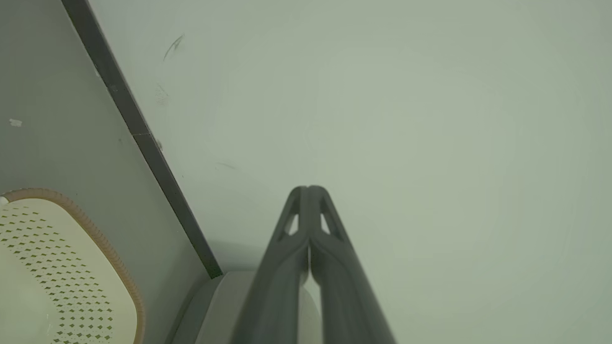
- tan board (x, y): not in the image
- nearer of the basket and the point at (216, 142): the basket
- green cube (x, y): no green cube in this image
